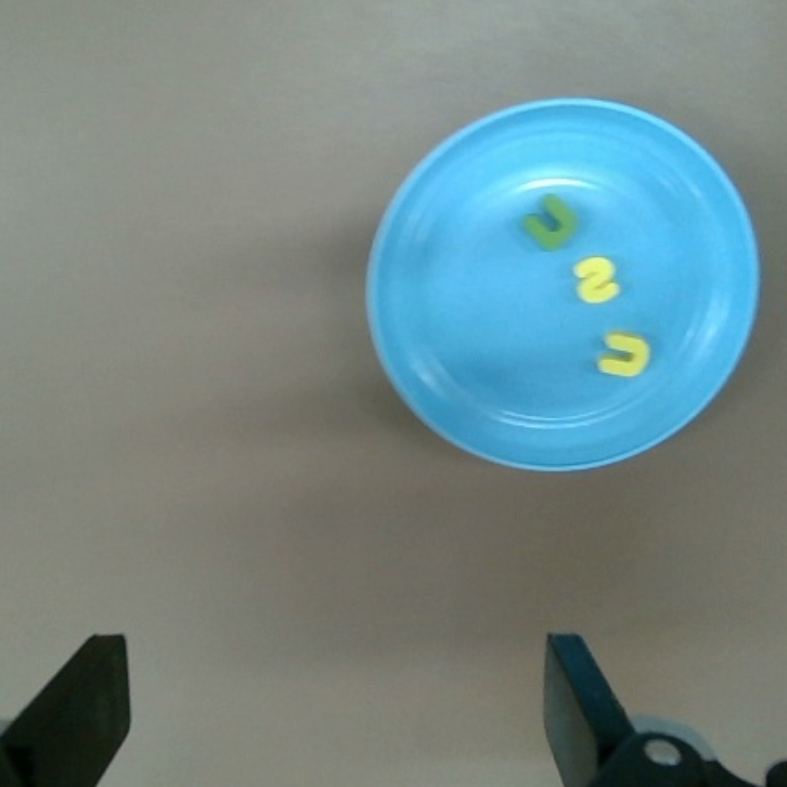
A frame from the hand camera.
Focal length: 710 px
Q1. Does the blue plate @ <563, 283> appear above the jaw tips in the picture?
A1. Yes.

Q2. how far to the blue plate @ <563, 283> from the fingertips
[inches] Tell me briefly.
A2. Estimated at 10.3 inches.

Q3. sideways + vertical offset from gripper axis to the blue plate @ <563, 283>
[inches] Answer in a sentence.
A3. Move the gripper 4.1 inches to the right and 3.8 inches up.

